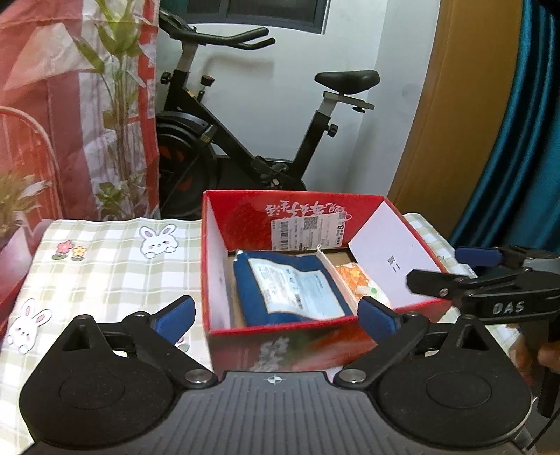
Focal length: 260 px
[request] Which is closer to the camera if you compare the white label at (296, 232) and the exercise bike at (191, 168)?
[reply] the white label
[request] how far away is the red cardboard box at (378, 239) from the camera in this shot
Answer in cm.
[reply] 42.4 cm
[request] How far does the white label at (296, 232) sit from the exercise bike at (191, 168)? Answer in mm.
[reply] 793 mm
